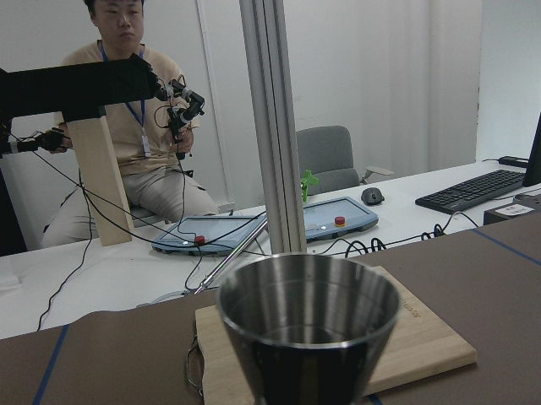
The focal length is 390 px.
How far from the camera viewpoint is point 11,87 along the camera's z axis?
1.060 metres

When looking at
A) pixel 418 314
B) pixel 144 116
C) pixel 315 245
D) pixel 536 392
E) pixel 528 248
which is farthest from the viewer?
pixel 144 116

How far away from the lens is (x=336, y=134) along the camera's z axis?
2.181m

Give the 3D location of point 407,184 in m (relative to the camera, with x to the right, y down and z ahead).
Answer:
(0.515, -0.077, 1.480)

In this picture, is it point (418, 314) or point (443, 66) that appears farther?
point (443, 66)

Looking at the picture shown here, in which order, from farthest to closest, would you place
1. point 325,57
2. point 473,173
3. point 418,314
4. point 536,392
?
1. point 325,57
2. point 473,173
3. point 418,314
4. point 536,392

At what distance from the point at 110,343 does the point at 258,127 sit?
1.330 ft

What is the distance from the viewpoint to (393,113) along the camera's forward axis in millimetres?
2858

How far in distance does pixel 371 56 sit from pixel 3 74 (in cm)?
229.5

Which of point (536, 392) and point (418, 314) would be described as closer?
point (536, 392)

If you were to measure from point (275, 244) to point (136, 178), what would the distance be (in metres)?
1.099

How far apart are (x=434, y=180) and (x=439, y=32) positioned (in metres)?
1.338

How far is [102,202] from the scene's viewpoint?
47.51 inches

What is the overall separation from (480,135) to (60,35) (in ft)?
8.031

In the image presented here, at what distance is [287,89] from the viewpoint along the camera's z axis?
619 mm

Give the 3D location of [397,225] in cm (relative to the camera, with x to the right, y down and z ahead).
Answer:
(36.6, 6.1, 113.6)

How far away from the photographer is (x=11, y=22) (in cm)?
208.1

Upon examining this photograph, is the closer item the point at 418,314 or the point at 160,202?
the point at 418,314

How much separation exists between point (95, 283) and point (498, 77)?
7.522 ft

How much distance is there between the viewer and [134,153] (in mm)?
1621

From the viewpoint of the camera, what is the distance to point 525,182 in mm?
925

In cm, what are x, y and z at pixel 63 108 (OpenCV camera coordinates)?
(-58.4, -27.3, 110.8)

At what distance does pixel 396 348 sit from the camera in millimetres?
496
